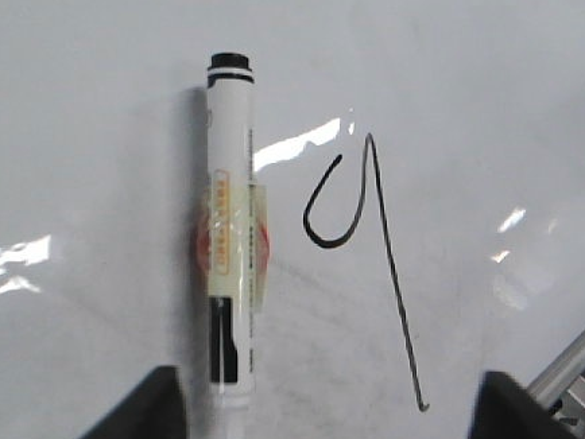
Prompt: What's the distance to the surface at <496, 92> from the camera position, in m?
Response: ~0.352 m

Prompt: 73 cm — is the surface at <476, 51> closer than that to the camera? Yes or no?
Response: yes

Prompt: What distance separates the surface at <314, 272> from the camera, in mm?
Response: ~269 mm

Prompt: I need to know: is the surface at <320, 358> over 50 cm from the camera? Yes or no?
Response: no

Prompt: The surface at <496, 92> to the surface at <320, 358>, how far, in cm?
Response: ~17.9 cm

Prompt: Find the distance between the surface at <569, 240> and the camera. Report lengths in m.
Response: ~0.402 m

